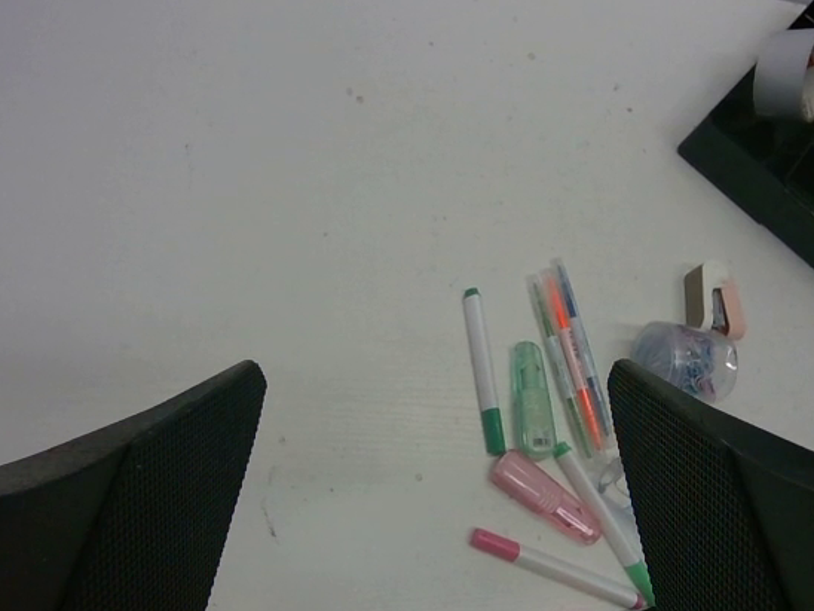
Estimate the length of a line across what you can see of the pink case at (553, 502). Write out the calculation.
Actual size ≈ 8.7 cm
Edges: (497, 461), (599, 537)
Size in pixels = √((599 − 497)² + (537 − 461)²) = 127 px
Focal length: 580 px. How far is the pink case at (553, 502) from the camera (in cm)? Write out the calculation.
Depth = focal length × actual size / size in pixels = 580 × 8.7 / 127 = 39.7 cm
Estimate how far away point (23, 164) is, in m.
0.398
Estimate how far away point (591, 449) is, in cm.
41.7
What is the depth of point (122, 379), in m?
0.362
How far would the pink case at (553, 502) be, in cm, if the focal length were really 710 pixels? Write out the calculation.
Depth = focal length × actual size / size in pixels = 710 × 8.7 / 127 = 48.6 cm
